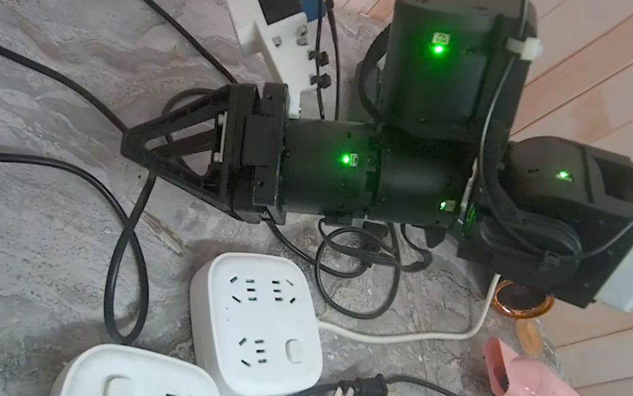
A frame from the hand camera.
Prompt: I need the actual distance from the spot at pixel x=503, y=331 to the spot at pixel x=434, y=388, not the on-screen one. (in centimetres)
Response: Around 20.7 centimetres.

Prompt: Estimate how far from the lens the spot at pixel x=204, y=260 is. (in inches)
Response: Roughly 13.5 inches.

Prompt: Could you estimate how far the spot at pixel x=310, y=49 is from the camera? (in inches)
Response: Roughly 11.8 inches from the viewpoint.

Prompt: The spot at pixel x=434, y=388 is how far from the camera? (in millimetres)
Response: I'd estimate 457 millimetres.

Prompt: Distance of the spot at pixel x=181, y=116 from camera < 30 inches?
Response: Yes.

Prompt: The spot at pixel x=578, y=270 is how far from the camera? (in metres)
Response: 0.249 metres or so.

